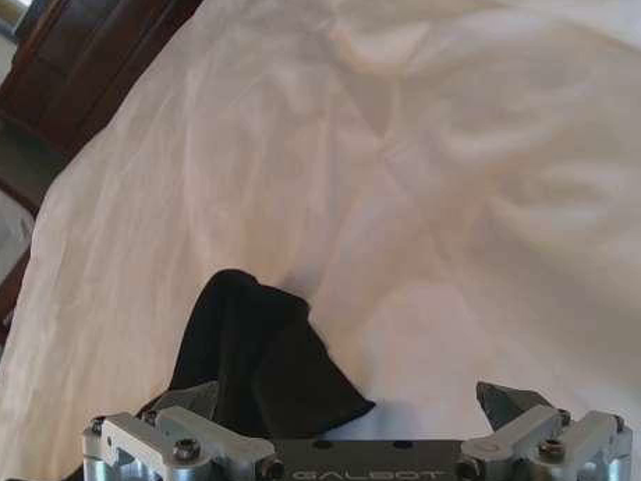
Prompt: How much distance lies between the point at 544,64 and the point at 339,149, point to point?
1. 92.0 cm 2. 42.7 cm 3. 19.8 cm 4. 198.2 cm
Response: 3.

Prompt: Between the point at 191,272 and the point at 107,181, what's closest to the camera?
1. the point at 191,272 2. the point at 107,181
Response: 1.

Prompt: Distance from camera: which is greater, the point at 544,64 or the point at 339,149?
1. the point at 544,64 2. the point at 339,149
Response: 2.

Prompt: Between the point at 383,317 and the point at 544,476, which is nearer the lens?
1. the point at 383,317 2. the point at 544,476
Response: 2.

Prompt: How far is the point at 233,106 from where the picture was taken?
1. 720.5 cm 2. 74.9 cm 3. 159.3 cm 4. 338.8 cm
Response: 2.

